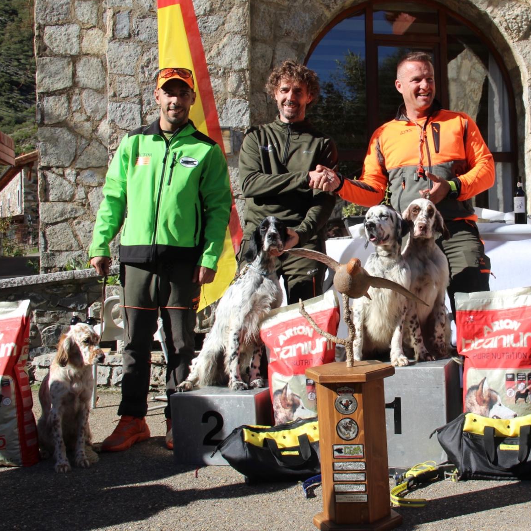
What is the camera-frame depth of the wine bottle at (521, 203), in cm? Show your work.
Edge pixels: (519, 177), (520, 223)
True span parallel to the image plane ≈ 32.4 cm
Apparent span = √((520 − 519)² + (223 − 177)²) = 46 px
Focal length ≈ 640 px
Depth = focal length × true span ÷ apparent span = 640 × 32.4 ÷ 46 = 450.8 cm
